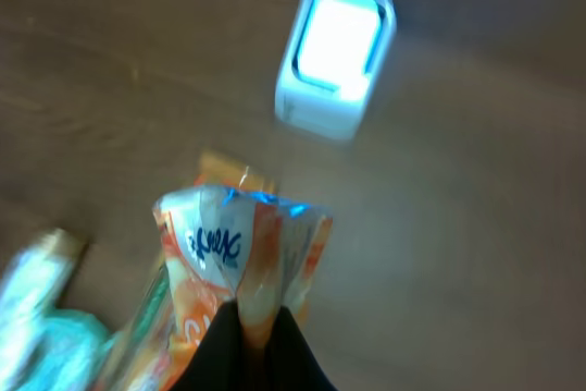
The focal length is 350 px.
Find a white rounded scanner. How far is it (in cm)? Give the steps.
Location: (344, 28)
Edges: (287, 47), (378, 75)
Apparent size = √((378 − 287)² + (75 − 47)²) = 95 px
Real size ≈ 8.9 cm
Distance = focal length × real size ÷ apparent size = 350 × 8.9 ÷ 95 = 32.8 cm
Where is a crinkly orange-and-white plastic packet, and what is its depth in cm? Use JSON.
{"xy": [245, 239], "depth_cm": 8.8}
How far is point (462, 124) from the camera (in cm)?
38.3
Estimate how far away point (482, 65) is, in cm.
39.5
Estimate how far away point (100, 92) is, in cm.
42.9
